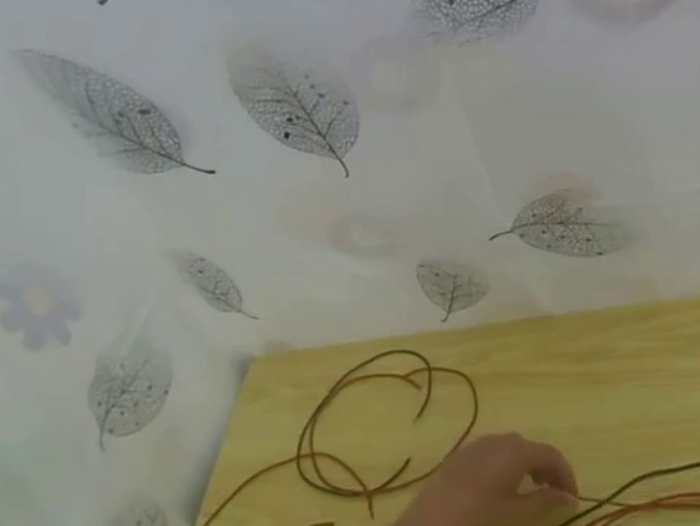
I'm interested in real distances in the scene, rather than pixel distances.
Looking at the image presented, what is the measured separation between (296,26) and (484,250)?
308 millimetres

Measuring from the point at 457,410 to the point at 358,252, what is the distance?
20.9 cm

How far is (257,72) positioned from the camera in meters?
0.57

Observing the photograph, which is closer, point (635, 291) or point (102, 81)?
point (102, 81)

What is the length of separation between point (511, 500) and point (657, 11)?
431mm

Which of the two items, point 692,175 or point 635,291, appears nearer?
point 692,175

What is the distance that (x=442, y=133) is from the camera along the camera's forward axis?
0.59 metres

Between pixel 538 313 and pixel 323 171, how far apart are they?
0.31 meters

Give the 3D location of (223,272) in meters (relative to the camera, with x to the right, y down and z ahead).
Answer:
(-0.131, 0.010, 0.767)

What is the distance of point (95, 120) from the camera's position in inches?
24.75

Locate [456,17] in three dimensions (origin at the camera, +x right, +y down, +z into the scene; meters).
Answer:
(0.080, -0.207, 0.507)

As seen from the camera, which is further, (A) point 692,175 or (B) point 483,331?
(B) point 483,331

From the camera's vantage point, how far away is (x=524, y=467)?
0.53 m

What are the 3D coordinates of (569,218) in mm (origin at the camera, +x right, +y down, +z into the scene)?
(214, -48, 649)

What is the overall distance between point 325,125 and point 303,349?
36.2cm

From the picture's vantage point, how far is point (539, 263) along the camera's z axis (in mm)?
703

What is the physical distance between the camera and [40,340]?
25.29 inches

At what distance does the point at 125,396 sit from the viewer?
0.73m

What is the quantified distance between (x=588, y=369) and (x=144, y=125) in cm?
49.8

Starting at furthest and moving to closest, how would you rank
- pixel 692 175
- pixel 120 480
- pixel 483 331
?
1. pixel 483 331
2. pixel 120 480
3. pixel 692 175

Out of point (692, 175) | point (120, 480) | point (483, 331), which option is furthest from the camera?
point (483, 331)

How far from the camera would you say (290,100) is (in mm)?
587

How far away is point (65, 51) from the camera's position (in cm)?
57.9
